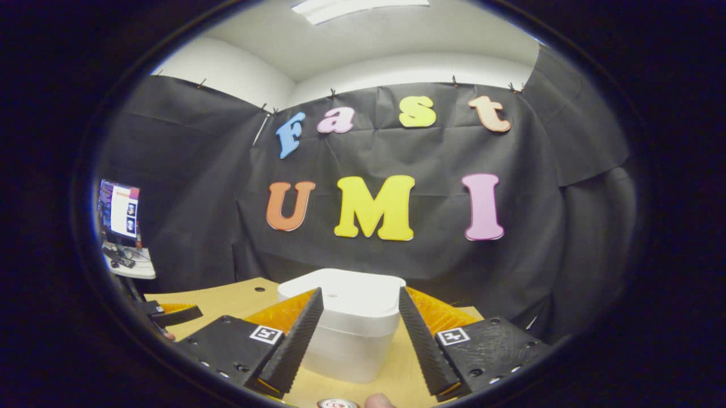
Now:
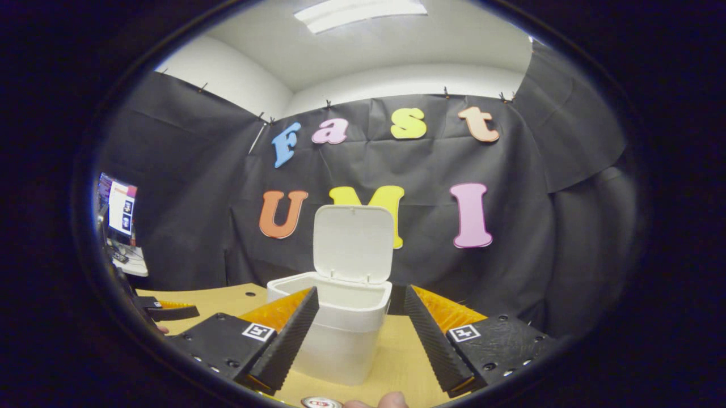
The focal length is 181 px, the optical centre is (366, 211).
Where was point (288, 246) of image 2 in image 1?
[296, 238]
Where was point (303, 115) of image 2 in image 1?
[307, 104]
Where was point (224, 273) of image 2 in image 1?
[232, 269]
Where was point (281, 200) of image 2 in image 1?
[287, 192]
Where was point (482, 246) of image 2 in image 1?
[494, 238]
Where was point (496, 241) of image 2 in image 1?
[507, 234]
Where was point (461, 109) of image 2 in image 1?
[471, 98]
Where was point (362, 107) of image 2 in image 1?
[369, 95]
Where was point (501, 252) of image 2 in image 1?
[512, 245]
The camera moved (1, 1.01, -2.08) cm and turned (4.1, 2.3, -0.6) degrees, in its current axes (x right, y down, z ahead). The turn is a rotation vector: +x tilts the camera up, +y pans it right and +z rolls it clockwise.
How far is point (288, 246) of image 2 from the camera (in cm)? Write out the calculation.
In image 1: (296, 238)
Lens distortion: too large to triangulate
Depth ≈ 85.8 cm
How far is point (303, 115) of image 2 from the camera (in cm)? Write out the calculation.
In image 1: (307, 104)
Lens distortion: too large to triangulate
Depth ≈ 112.2 cm
